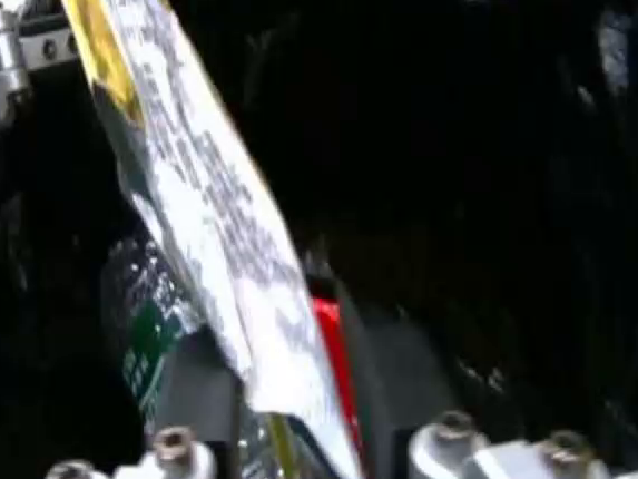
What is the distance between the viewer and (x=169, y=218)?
10.3 centimetres

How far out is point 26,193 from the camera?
23.4cm

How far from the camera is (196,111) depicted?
10.5 centimetres

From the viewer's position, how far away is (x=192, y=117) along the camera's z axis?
10.5 cm

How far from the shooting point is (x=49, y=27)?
221 millimetres

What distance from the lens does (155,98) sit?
0.104 m
